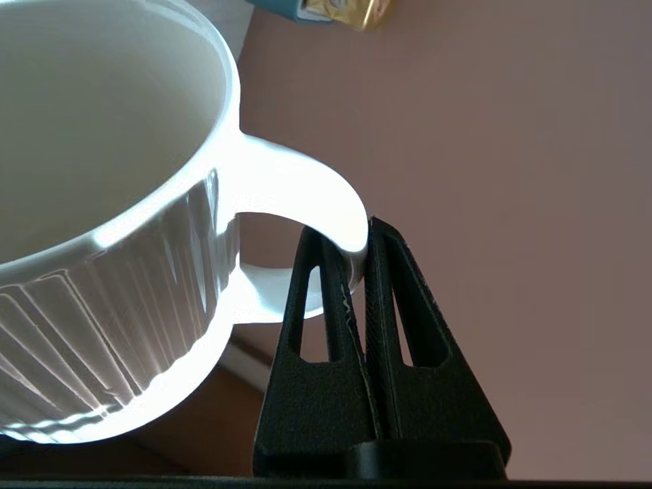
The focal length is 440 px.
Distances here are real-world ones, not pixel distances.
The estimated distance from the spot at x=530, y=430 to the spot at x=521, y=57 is 19 inches.
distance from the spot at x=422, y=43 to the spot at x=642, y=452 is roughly 23 inches
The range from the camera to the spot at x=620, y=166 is 17 inches.
